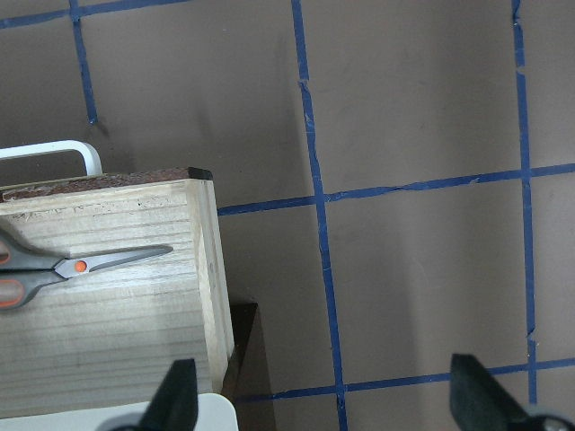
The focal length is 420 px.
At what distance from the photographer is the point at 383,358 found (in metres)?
0.51

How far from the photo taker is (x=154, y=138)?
476 millimetres

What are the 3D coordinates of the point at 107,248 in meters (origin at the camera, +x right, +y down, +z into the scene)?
(-0.163, 0.029, 0.375)

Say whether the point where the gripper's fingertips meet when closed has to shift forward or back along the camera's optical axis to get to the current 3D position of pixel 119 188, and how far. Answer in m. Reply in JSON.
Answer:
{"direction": "forward", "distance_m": 0.143}

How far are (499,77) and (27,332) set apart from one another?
0.55 m

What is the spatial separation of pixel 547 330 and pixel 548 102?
0.888 ft

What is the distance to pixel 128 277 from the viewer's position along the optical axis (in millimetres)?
376

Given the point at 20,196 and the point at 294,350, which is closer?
the point at 20,196

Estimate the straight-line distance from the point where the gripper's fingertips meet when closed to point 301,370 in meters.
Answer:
0.38

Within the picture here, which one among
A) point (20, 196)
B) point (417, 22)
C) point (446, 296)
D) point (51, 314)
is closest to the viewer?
point (20, 196)

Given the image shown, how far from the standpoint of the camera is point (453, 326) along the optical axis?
0.51 metres

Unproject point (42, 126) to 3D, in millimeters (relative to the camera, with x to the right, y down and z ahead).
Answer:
(-281, -102, 475)

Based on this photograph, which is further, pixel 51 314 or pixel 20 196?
pixel 51 314

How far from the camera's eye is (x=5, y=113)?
47.4 cm

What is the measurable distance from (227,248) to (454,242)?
0.27 m

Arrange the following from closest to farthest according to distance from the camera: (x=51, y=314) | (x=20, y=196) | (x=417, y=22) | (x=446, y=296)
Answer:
1. (x=20, y=196)
2. (x=51, y=314)
3. (x=417, y=22)
4. (x=446, y=296)

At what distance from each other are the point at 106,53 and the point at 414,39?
13.41 inches

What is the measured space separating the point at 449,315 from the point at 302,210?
21.9 cm

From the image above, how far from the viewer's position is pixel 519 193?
481mm

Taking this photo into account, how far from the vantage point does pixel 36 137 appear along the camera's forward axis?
47.7cm

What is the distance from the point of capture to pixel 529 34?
0.46 m

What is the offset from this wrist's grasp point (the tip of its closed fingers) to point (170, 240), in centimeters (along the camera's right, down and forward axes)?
(-11.8, -3.6, 21.2)

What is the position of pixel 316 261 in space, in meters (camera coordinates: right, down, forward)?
(0.032, 0.055, 0.496)

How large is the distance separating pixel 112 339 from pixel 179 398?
294 millimetres

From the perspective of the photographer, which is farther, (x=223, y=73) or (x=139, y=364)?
(x=223, y=73)

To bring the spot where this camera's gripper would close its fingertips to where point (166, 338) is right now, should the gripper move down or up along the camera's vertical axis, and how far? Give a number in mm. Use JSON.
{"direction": "down", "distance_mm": 54}

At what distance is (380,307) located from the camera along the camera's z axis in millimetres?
503
